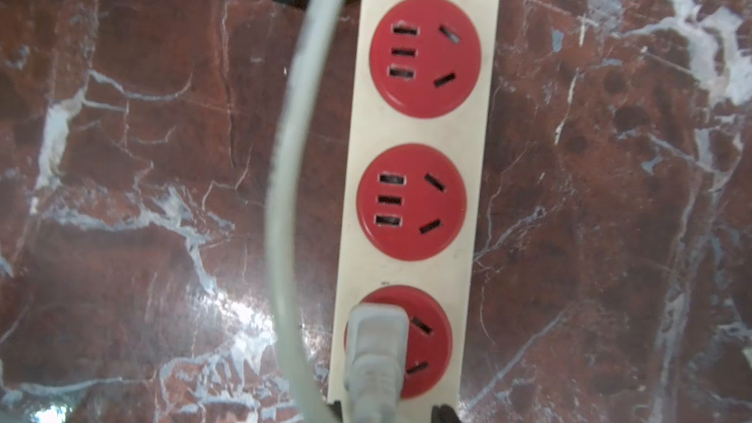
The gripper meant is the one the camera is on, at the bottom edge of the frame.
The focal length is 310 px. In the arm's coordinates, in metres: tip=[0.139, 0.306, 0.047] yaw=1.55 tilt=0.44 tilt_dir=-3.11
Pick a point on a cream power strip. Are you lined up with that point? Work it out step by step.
Cream power strip: pixel (429, 6)
Going straight down, the gripper lands at: (387, 399)
Error right in the picture ≈ 0.012 m
Error up in the picture ≈ 0.122 m
Picture right, in the arm's axes = (cos(yaw), sin(yaw)) = (cos(1.55), sin(1.55)) = (0.021, 1.000)
Picture up, in the arm's axes = (-sin(yaw), cos(yaw)) = (-1.000, 0.021)
Move = error right × picture right + error up × picture up = 0.012 × (0.021, 1.000) + 0.122 × (-1.000, 0.021) = (-0.122, 0.015) m
Goal = tip + move = (0.139, 0.306) + (-0.122, 0.015) = (0.017, 0.321) m
Distance to move = √((-0.122)² + 0.015²) = 0.123 m
Lined up (within 0.02 m)? 0.123 ≥ 0.02, so no
